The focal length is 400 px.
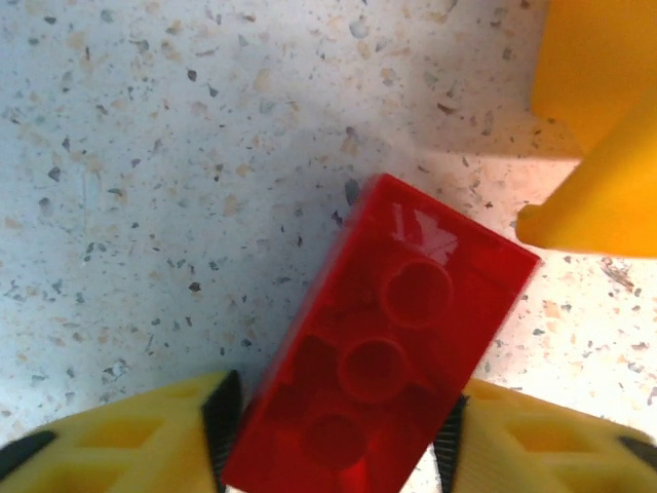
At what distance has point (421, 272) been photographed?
71 millimetres

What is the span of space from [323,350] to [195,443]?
2.7 cm

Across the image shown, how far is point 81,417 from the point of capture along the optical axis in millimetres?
67

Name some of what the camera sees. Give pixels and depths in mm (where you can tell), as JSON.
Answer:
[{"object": "red brick", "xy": [385, 349], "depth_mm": 74}, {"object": "orange bin", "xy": [606, 123]}]

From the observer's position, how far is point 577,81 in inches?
2.85

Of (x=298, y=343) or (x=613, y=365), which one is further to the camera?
(x=613, y=365)

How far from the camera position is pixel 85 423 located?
0.07 m

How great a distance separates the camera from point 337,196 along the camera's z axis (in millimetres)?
88

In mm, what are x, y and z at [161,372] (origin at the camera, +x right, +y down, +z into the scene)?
(-39, 30, 94)

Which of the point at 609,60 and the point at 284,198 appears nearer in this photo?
the point at 609,60

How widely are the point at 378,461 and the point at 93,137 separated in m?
0.09

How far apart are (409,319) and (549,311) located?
4.3cm

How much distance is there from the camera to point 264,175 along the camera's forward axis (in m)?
0.09

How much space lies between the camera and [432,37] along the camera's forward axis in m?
0.08

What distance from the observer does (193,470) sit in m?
0.07

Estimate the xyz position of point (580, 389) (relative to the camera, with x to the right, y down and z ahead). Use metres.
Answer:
(0.062, 0.035, 0.097)

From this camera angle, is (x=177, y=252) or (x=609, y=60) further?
(x=177, y=252)

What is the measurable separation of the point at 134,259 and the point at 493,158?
8.3 cm
